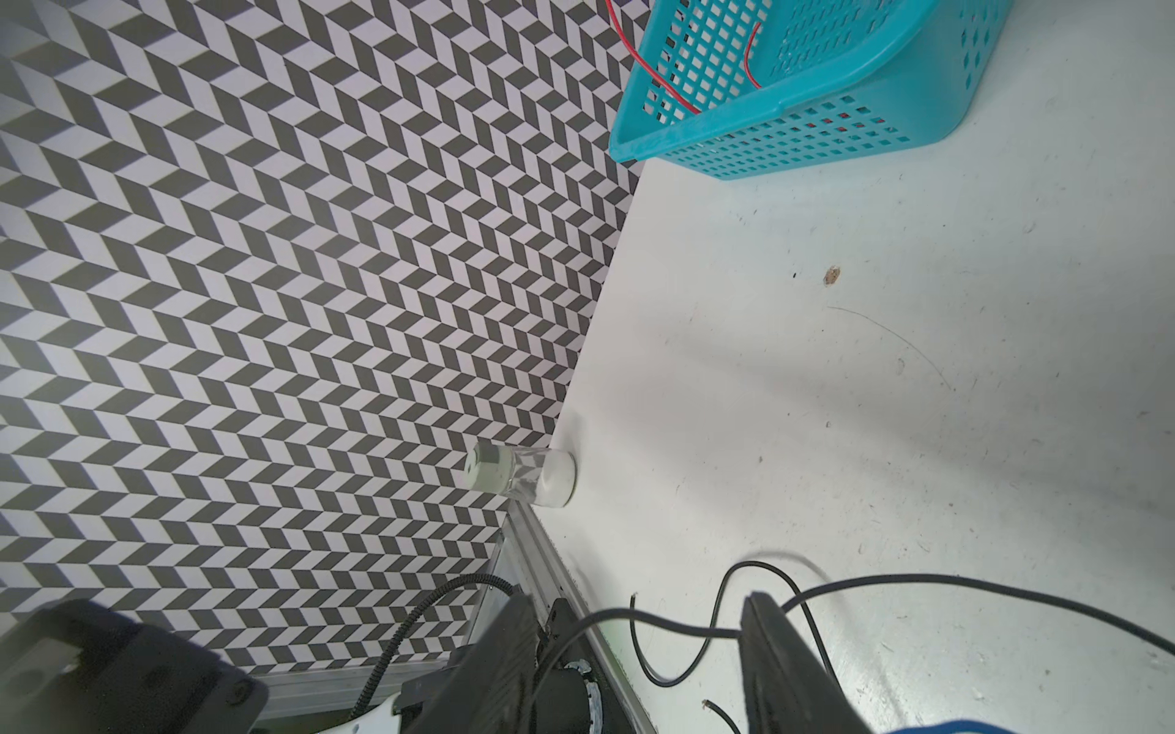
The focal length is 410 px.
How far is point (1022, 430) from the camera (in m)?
0.178
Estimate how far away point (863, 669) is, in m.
0.210
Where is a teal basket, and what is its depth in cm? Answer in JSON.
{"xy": [866, 72], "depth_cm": 19.5}
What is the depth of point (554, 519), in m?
0.527
